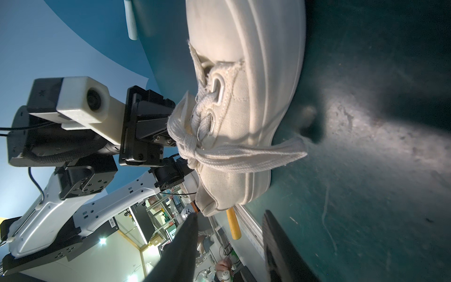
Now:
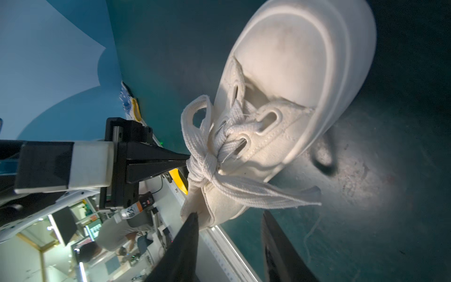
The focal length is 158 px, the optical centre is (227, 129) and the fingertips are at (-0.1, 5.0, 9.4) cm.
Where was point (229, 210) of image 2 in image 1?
[227, 189]
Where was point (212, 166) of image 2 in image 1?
[193, 144]
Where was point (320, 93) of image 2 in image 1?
[239, 42]
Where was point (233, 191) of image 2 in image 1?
[214, 160]
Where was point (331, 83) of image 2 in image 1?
[243, 27]
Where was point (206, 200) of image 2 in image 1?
[202, 181]
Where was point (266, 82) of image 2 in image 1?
[205, 53]
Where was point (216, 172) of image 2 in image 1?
[197, 148]
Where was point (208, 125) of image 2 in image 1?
[185, 112]
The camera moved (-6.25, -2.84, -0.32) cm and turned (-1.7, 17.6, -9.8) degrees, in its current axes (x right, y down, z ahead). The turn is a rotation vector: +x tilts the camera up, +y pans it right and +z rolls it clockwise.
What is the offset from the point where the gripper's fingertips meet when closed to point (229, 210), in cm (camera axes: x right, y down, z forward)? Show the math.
In image 1: (227, 189)
Lens distortion: small
With the camera's turn undone = (227, 189) rotated by (1.7, -17.6, 9.8) degrees = (167, 182)
Disparity in x = 167 - 229 = -62 px
Pixels from centre = 167 - 227 = -60 px
Depth = (focal length · move right - pixels from centre · move ahead) / disparity = (158 · (-6.25) - (-60) · (-0.32)) / (-62) = (-987.5 - 19.2) / (-62) = -1006.7 / (-62) = 16.2 cm
Right of the camera ≈ 0.3 cm
Down from the camera ≈ 7.9 cm
Offset = (right, down, depth) - fingertips = (0.3, 7.9, 16.2) - (-0.1, 5.0, 9.4) = (0.4, 2.9, 6.8) cm
Would the fingertips close on that exact spot? no
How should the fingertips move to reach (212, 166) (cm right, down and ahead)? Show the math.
In image 1: (193, 144)
Lens distortion: small
With the camera's turn undone = (193, 144) rotated by (1.7, -17.6, 9.8) degrees = (135, 130)
Disparity in x = 135 - 212 = -77 px
Pixels from centre = 135 - 227 = -92 px
Depth = (focal length · move right - pixels from centre · move ahead) / disparity = (158 · (-6.25) - (-92) · (-0.32)) / (-77) = (-987.5 - 29.44) / (-77) = -1016.94 / (-77) = 13.2 cm
Right of the camera ≈ -1.2 cm
Down from the camera ≈ 2.9 cm
Offset = (right, down, depth) - fingertips = (-1.2, 2.9, 13.2) - (-0.1, 5.0, 9.4) = (-1.1, -2.1, 3.8) cm
Would the fingertips close on that exact spot? no
